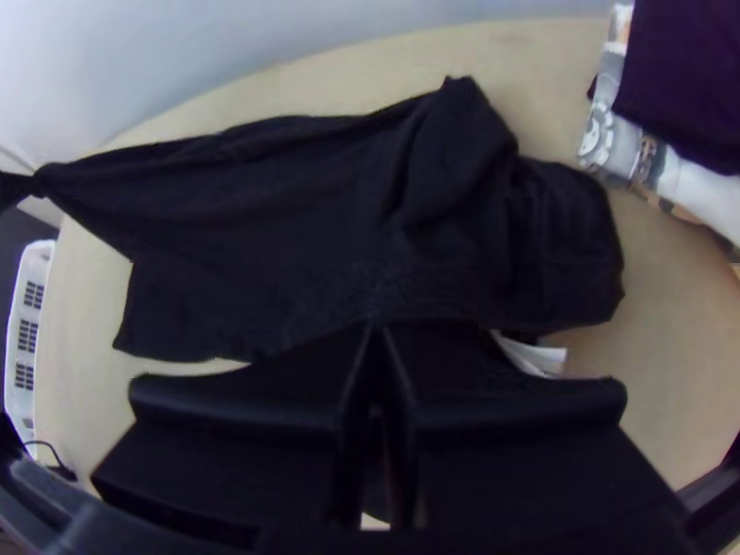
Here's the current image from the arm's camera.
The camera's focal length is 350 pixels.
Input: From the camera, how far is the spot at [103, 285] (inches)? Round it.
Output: ~16 in
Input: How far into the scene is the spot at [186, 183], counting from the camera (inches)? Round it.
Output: ~14 in
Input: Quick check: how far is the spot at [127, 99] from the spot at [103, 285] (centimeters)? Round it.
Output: ~34 cm
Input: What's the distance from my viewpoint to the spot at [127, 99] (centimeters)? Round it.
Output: ~47 cm
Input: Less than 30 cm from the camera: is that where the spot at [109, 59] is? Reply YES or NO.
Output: NO
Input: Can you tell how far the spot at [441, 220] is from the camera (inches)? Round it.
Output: ~9 in
